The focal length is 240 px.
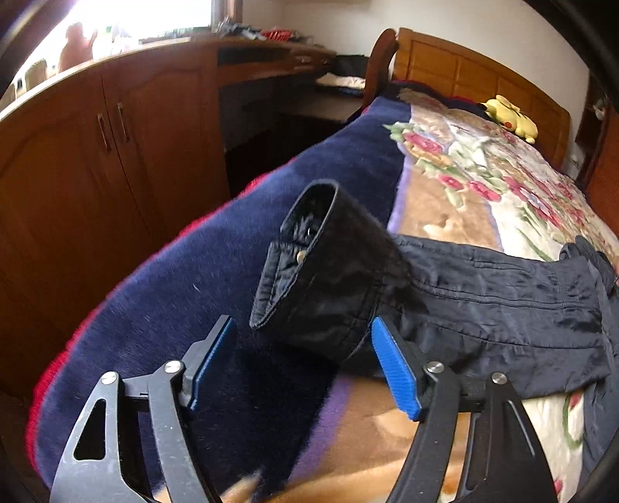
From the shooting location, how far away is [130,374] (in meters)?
0.095

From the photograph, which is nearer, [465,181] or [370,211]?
[370,211]

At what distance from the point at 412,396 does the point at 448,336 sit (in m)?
0.086

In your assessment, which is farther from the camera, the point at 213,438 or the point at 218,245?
the point at 218,245

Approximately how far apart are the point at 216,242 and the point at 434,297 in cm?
16.1

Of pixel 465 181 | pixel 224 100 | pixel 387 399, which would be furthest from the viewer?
pixel 224 100

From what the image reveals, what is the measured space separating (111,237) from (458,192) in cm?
72.9

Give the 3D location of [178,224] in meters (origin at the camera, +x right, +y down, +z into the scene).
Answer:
(-0.400, -0.120, 0.695)

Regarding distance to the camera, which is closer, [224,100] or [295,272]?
[295,272]

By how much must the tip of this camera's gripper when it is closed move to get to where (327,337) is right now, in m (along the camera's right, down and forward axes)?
(0.012, 0.002, -0.018)

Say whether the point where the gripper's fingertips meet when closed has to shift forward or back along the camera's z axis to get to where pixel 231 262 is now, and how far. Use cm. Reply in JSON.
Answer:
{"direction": "forward", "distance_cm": 2.3}

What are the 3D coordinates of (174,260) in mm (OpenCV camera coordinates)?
(-89, -1, 150)

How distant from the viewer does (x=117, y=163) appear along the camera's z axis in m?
0.402

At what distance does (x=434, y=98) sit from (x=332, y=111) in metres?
0.690

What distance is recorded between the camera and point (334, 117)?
2.481 feet

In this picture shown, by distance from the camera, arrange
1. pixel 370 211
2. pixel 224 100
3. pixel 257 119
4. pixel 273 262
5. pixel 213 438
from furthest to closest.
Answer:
pixel 257 119 → pixel 224 100 → pixel 370 211 → pixel 273 262 → pixel 213 438

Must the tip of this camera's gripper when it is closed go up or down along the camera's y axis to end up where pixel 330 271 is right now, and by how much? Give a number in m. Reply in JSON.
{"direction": "up", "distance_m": 0.030}

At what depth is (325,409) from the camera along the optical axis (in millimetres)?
106

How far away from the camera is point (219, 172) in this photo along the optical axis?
0.789 metres

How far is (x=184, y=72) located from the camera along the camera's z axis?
1.434ft

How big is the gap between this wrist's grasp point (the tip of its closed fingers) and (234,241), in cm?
7.9

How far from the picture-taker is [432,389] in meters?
0.063

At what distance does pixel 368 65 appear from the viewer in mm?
667

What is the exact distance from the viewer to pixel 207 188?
0.762 m

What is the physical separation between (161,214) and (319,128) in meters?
0.631

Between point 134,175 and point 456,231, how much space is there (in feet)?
2.177

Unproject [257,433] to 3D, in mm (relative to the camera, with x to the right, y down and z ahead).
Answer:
(-22, 81, 92)
